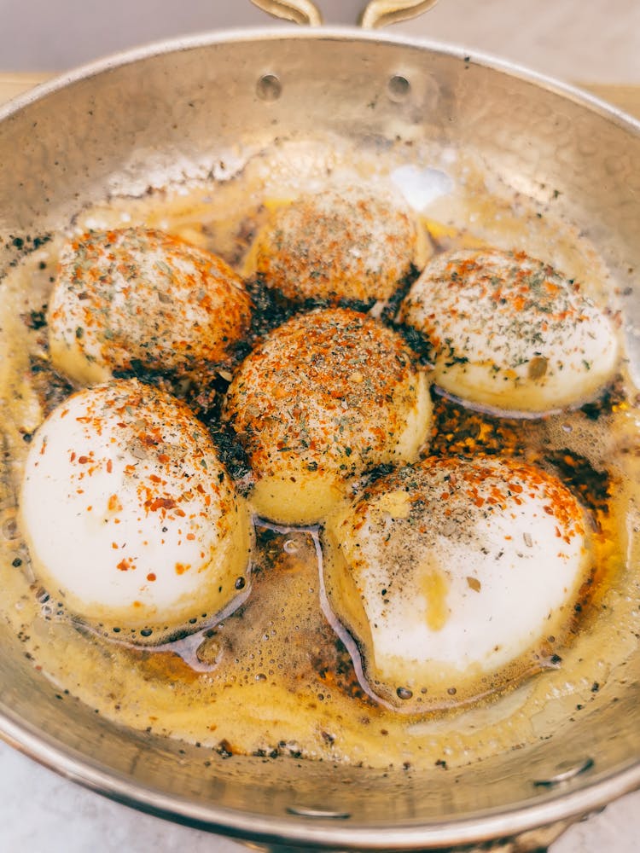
[INFO] depth to the boiled egg seen at column 456, row 577 (inches): 6.1
[INFO] distance between the boiled egg seen at column 456, row 577 and the metal rivet on pan seen at column 565, row 773 (inches): 1.5
[INFO] the metal rivet on pan seen at column 565, row 773 distance to camera (inches): 5.7
[INFO] the spot at column 466, row 482 z-depth (inches): 6.5
[INFO] camera depth of the spot at column 300, row 352 (inches): 6.8
[INFO] d(the spot at column 466, row 482, the spot at column 300, row 352) (inches): 1.7
